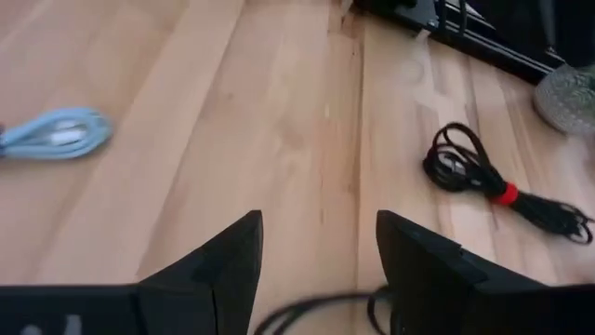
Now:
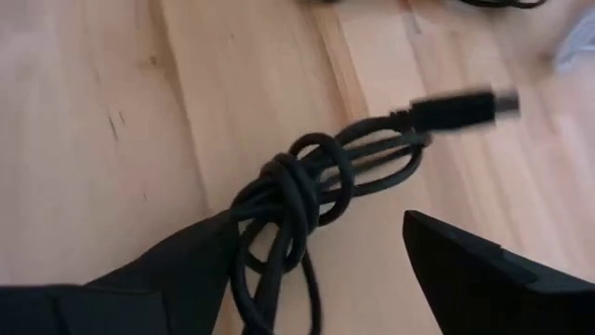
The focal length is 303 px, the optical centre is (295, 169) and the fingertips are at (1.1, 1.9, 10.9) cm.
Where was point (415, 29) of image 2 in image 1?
[495, 225]
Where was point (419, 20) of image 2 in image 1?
[498, 221]
